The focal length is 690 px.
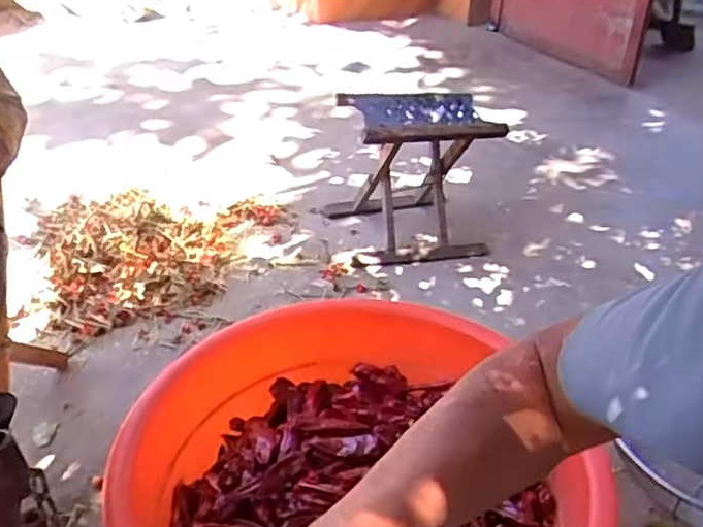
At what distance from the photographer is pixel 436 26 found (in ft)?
9.12

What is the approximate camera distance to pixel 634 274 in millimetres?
1476

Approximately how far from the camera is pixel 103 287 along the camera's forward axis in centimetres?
144.8

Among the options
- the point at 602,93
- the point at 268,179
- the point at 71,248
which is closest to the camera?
the point at 71,248

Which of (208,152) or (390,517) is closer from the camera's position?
(390,517)

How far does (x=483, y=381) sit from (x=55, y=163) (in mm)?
1813

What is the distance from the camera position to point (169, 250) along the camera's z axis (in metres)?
1.55

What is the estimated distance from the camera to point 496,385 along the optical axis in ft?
1.30

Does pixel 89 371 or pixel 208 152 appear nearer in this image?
pixel 89 371

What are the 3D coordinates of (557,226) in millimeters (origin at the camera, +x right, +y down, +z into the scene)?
(492, -89, 1636)

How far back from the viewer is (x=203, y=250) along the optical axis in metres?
1.56

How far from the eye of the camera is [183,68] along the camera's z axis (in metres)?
2.55

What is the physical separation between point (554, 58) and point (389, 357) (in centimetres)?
174.6

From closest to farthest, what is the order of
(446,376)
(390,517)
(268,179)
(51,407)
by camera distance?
1. (390,517)
2. (446,376)
3. (51,407)
4. (268,179)

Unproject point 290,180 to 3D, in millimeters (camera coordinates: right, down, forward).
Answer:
(-165, -224, 1867)

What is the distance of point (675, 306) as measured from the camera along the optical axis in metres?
0.33

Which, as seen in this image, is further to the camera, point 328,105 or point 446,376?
point 328,105

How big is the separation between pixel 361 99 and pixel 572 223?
0.59m

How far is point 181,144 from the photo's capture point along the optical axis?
2004mm

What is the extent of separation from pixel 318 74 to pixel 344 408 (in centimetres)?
184.0

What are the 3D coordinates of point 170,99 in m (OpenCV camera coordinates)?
(-0.607, -0.552, 2.318)

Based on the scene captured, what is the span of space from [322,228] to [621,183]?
79.7 cm

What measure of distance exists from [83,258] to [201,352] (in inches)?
27.32
